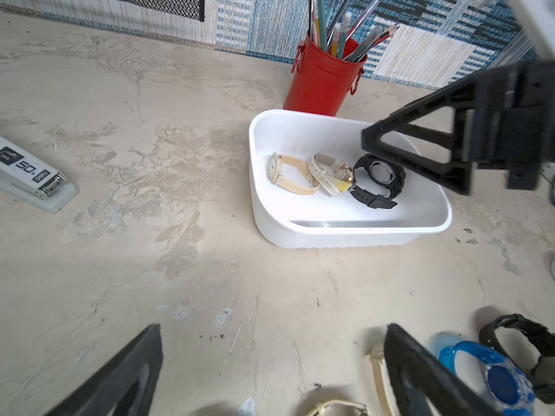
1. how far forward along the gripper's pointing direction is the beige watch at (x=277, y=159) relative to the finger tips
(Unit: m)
In the pointing direction, the distance still to close between the jaws and the beige watch at (x=277, y=159) is 0.227m.
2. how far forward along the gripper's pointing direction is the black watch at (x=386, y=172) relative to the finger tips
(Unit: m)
In the pointing direction, the distance still to close between the jaws and the black watch at (x=386, y=172) is 0.261m.
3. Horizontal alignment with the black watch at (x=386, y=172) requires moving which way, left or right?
To line up with the black watch at (x=386, y=172), the gripper must shift right.
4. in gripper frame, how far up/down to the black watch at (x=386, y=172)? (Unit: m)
In the end effector's frame, the vertical correction needed to align with the black watch at (x=386, y=172) is 0.030m down.
